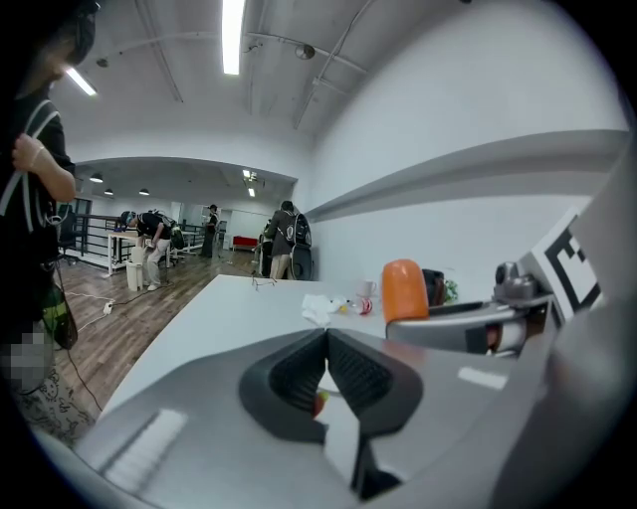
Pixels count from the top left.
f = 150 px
What is the distance between the camera and the spot at x=310, y=209? Use m. Leave out the unit. -> 2.15
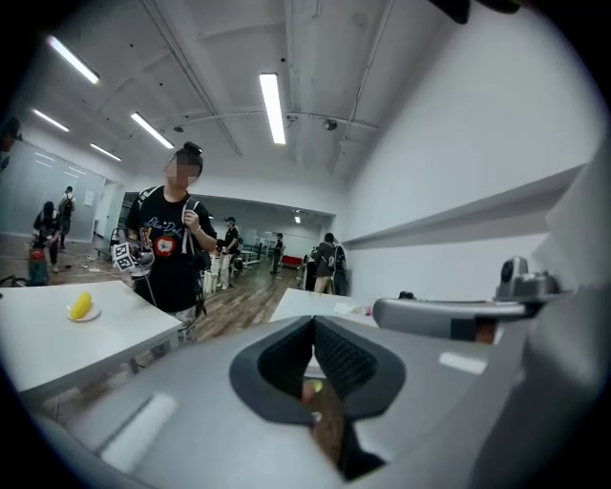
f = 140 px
What is the distance between the camera and the spot at x=357, y=204? Use m. Leave out the unit. -> 2.31
